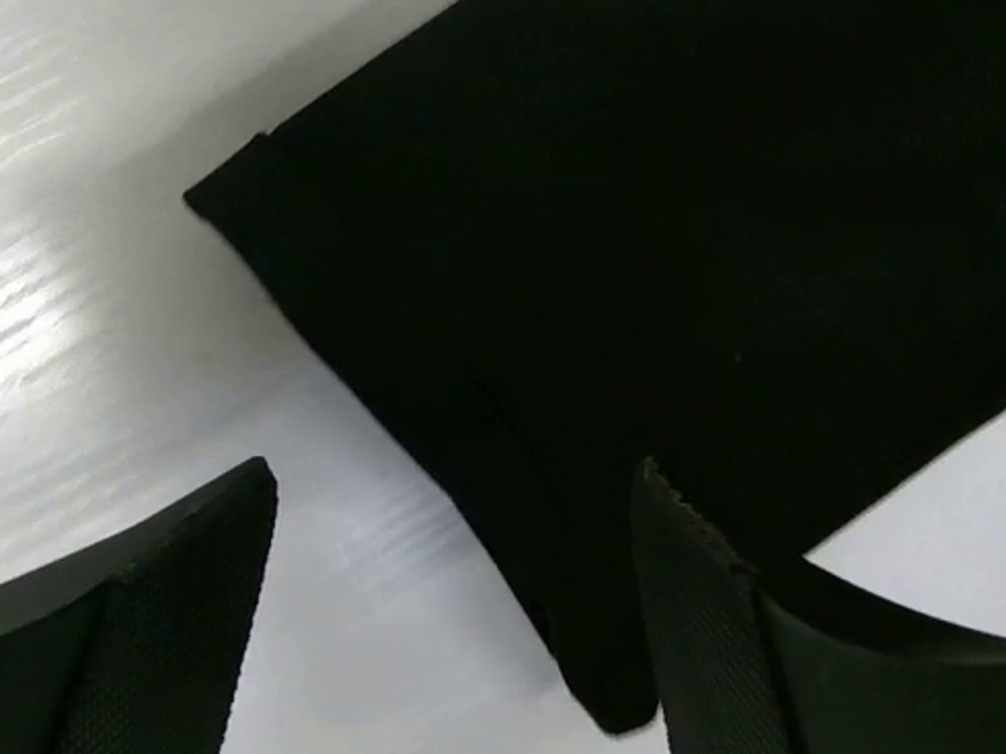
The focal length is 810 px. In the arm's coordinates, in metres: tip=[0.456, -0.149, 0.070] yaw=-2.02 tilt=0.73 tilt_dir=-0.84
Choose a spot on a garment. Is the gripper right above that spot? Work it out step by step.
Garment: pixel (748, 194)
Where the gripper would land: (393, 411)
Gap right in the image ~ 0.091 m
Gap up in the image ~ 0.051 m
Image right, in the arm's axes = (cos(yaw), sin(yaw)) = (cos(-2.02), sin(-2.02)) = (-0.434, -0.901)
Image up, in the arm's axes = (-sin(yaw), cos(yaw)) = (0.901, -0.434)
Move = gap right * image right + gap up * image up = 0.091 * (-0.434, -0.901) + 0.051 * (0.901, -0.434) = (0.006, -0.104) m
Goal = tip + move = (0.456, -0.149) + (0.006, -0.104) = (0.462, -0.253) m
Distance to move = sqrt(0.006**2 + (-0.104)**2) = 0.104 m
Lined up (within 0.02 m)? 0.104 >= 0.02, so no
